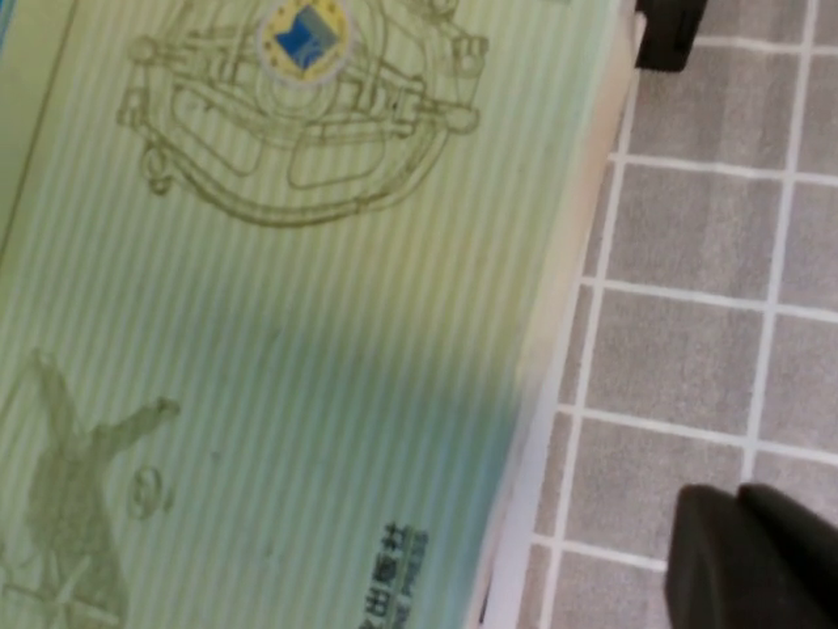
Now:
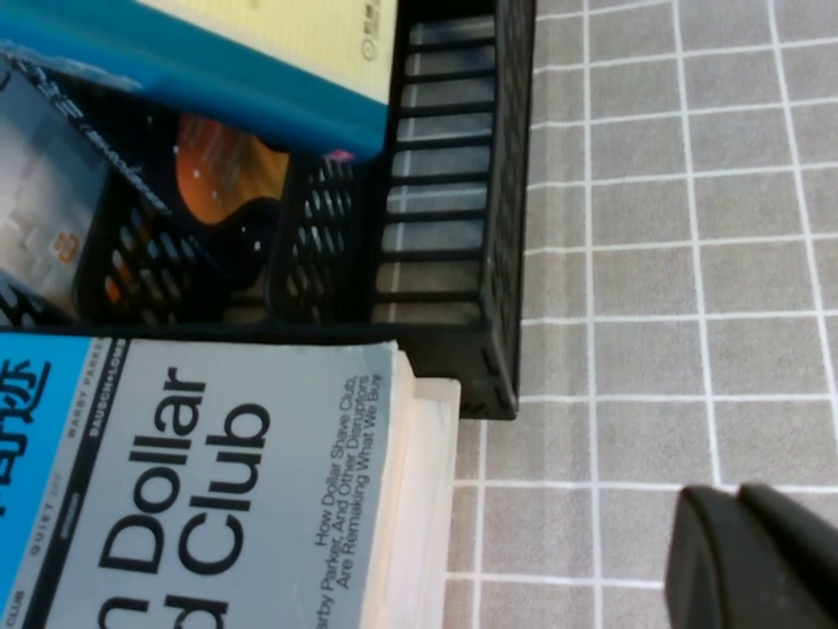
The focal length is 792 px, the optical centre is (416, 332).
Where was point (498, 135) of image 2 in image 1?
out of view
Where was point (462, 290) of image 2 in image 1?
out of view
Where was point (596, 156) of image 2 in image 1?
out of view
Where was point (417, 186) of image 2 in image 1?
out of view
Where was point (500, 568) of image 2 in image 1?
[634, 275]
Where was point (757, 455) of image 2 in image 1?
out of view
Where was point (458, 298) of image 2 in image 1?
out of view
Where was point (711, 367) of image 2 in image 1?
out of view
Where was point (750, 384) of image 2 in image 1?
out of view
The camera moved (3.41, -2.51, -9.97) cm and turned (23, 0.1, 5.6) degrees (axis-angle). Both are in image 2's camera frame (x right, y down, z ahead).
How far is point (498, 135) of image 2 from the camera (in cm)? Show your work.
Same point in image 1: out of view, so can't triangulate
Depth by eye ≈ 30.7 cm
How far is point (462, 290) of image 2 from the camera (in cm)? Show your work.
Same point in image 1: out of view, so can't triangulate
Depth by eye ≈ 39.4 cm
